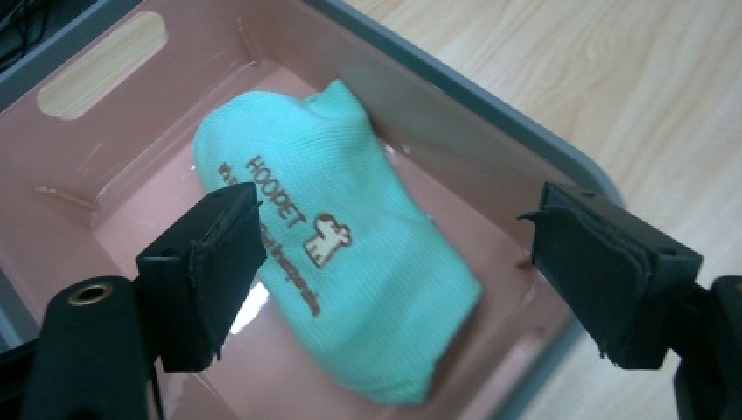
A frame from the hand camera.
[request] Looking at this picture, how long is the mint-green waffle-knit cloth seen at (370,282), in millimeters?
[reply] 182 millimeters
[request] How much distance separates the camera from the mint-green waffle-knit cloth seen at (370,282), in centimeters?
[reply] 18.2 centimeters
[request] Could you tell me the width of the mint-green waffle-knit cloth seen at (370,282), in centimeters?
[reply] 9.2 centimeters
